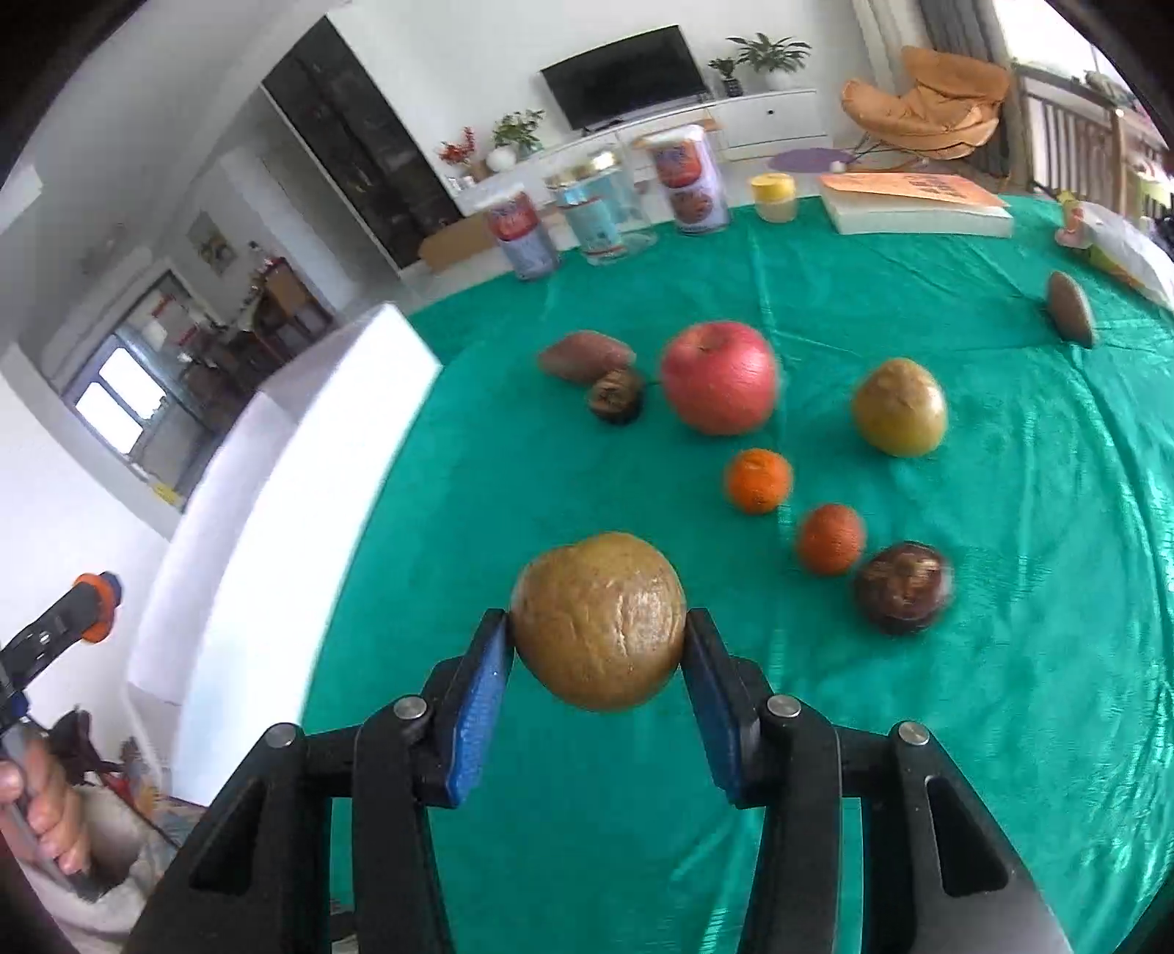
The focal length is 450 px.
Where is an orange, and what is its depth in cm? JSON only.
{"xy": [756, 475], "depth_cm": 20.8}
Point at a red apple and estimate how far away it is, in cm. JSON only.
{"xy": [719, 369], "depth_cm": 21.5}
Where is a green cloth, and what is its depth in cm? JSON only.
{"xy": [596, 836], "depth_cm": 16.0}
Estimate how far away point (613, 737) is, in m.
0.18
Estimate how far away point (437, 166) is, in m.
2.24
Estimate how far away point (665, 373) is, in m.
0.23
